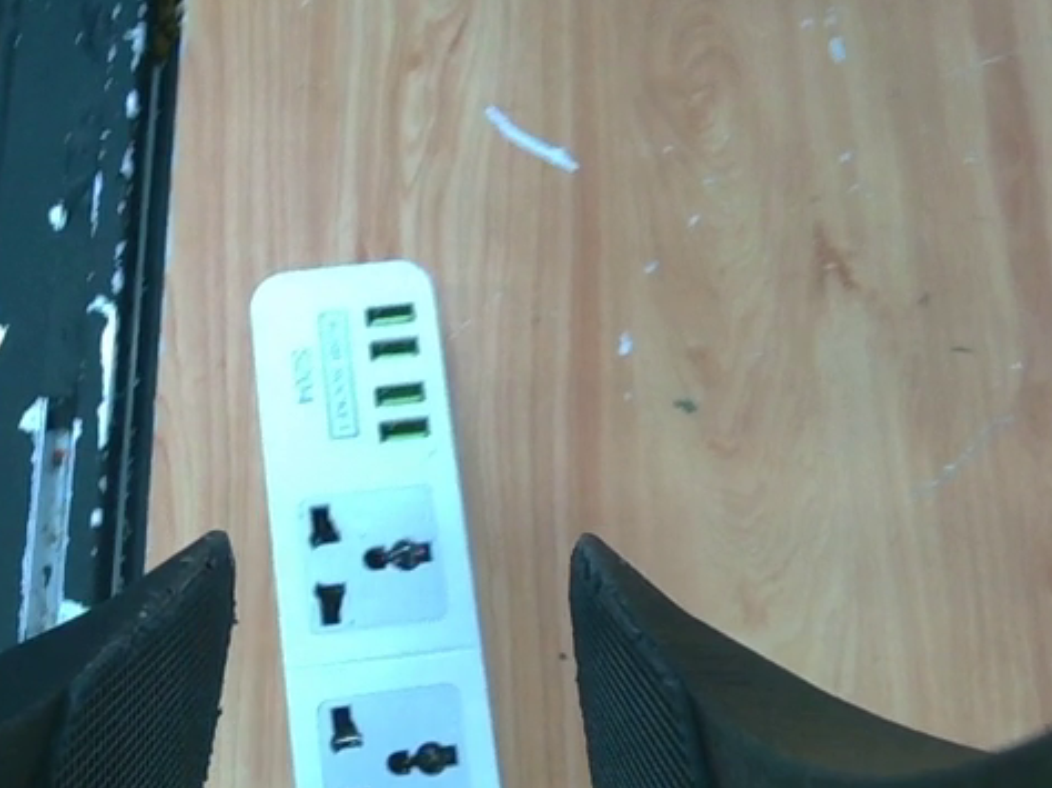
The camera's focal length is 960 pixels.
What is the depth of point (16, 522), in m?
0.268
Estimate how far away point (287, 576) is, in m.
0.237
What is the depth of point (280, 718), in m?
0.258
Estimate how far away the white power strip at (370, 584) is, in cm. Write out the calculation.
Real span ≈ 4.9 cm
Edge pixels: (275, 596), (471, 572)
Span in pixels = √((471 - 275)² + (596 - 572)²) = 197 px
Depth = focal length × real span / span in pixels = 960 × 4.9 / 197 = 23.9 cm
